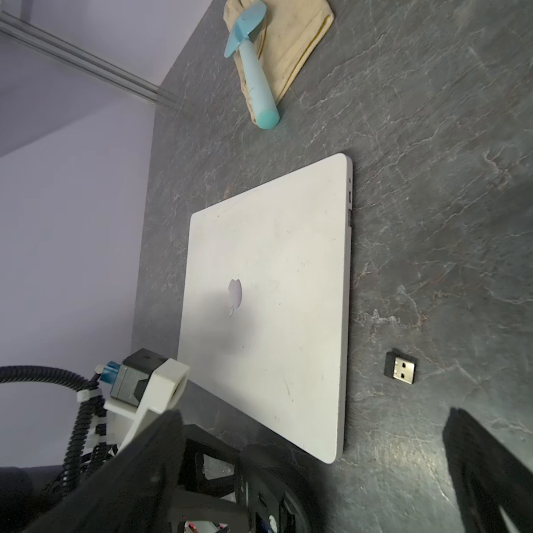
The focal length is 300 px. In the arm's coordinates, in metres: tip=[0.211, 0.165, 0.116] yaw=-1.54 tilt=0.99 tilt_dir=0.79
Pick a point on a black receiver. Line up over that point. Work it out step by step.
Black receiver: at (400, 367)
Spot straight below the gripper: (451, 384)
Gap right in the image ≈ -0.029 m
Gap up in the image ≈ 0.006 m
Image right, in the arm's axes = (cos(yaw), sin(yaw)) = (cos(-1.54), sin(-1.54)) = (0.031, -1.000)
Image up, in the arm's axes = (-sin(yaw), cos(yaw)) = (1.000, 0.031)
Move = gap right · image right + gap up · image up = -0.029 · (0.031, -1.000) + 0.006 · (1.000, 0.031) = (0.005, 0.029) m
New position = tip + move = (0.211, 0.165) + (0.005, 0.029) = (0.216, 0.194) m
Distance to move = √(0.005² + 0.029²) = 0.029 m
Lined up already (within 0.02 m)? 0.029 ≥ 0.02, so no
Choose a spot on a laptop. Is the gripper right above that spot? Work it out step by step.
Laptop: at (265, 296)
Spot straight below the gripper: (451, 384)
Gap right in the image ≈ -0.162 m
Gap up in the image ≈ 0.053 m
Image right, in the arm's axes = (cos(yaw), sin(yaw)) = (cos(-1.54), sin(-1.54)) = (0.031, -1.000)
Image up, in the arm's axes = (-sin(yaw), cos(yaw)) = (1.000, 0.031)
Move = gap right · image right + gap up · image up = -0.162 · (0.031, -1.000) + 0.053 · (1.000, 0.031) = (0.048, 0.164) m
New position = tip + move = (0.211, 0.165) + (0.048, 0.164) = (0.259, 0.329) m
Distance to move = √(0.048² + 0.164²) = 0.171 m
Lined up (within 0.02 m)? 0.171 ≥ 0.02, so no
